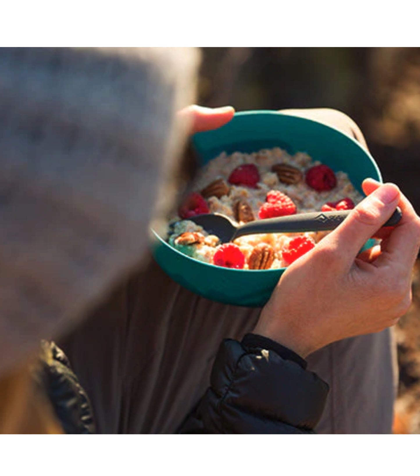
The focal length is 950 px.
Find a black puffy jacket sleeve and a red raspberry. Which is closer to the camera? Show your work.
Black puffy jacket sleeve: pixel (257, 395), depth: about 67.4 cm
Red raspberry: pixel (276, 205), depth: about 74.4 cm
Comparison: 67.4 < 74.4
Closer to the camera: black puffy jacket sleeve
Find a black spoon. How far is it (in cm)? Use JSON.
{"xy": [277, 223], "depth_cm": 70.9}
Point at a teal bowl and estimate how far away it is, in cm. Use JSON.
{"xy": [253, 141], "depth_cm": 81.2}
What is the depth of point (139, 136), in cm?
48.8
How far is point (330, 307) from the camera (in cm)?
69.5
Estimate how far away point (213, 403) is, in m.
0.686
